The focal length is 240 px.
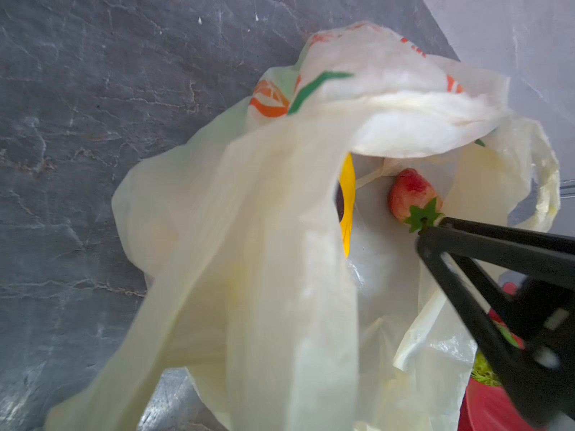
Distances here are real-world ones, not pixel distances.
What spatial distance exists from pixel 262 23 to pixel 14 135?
186 mm

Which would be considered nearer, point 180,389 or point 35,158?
point 35,158

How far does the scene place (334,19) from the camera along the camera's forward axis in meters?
0.259

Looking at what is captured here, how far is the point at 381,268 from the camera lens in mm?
258

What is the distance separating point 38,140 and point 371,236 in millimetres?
259

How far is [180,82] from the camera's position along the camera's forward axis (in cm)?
16.5

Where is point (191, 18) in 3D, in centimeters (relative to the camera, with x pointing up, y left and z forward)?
(13.5, 7.0, 17.3)

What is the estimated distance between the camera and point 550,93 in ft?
1.644

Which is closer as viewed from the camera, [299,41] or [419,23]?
[299,41]

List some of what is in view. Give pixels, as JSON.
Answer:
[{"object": "bag", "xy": [285, 261]}]

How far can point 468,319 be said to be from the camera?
0.323 ft

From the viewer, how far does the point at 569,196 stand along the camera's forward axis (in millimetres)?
671

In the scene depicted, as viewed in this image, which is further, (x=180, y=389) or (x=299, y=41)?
(x=299, y=41)

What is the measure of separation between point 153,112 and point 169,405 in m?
0.165

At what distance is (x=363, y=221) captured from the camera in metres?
0.250

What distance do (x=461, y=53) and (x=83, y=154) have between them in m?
0.650

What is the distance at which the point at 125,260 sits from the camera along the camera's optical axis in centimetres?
14.0

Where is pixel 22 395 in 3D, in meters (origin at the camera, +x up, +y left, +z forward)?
(-0.076, 0.120, 0.115)
